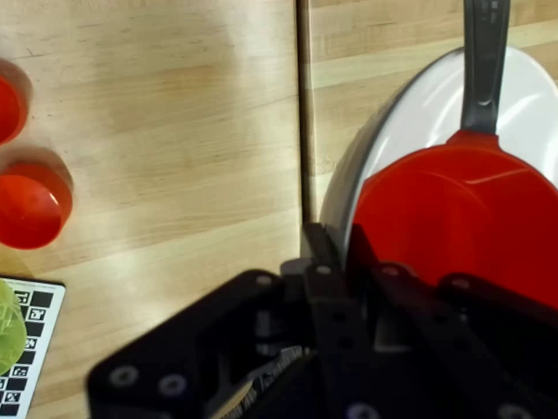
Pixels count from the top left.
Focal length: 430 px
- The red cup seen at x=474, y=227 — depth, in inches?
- 7.9 in
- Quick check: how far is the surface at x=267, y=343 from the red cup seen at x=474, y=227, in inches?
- 4.9 in
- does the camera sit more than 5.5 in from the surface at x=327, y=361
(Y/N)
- N
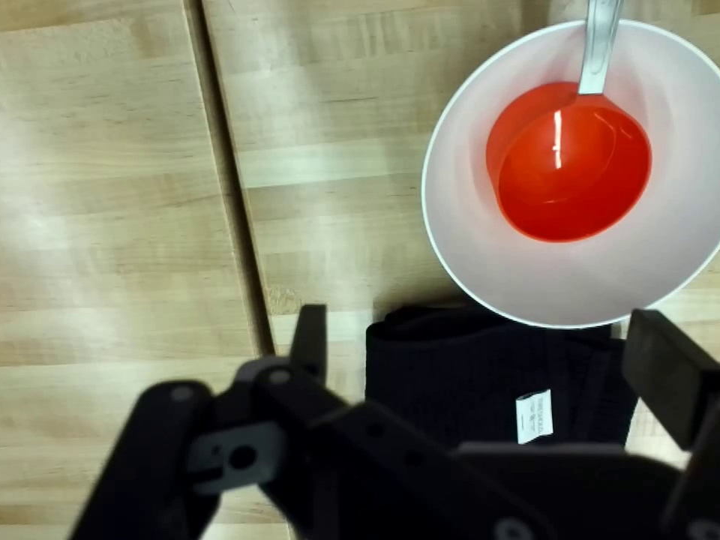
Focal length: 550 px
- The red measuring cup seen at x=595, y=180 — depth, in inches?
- 14.2 in
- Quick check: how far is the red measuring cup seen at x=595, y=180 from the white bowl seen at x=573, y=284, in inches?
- 2.8 in
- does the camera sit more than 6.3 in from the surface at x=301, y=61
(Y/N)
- Y
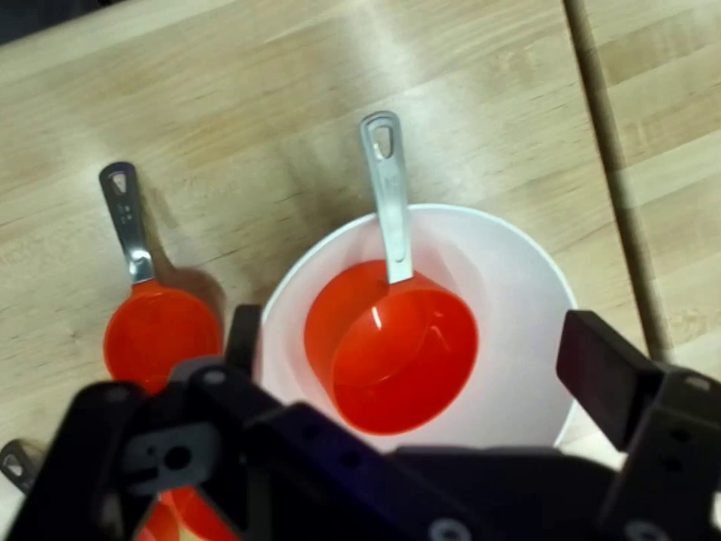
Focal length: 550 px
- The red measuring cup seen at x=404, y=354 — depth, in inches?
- 11.8 in
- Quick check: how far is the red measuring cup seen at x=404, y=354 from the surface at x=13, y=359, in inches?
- 9.1 in
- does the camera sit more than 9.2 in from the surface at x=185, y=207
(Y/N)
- Y
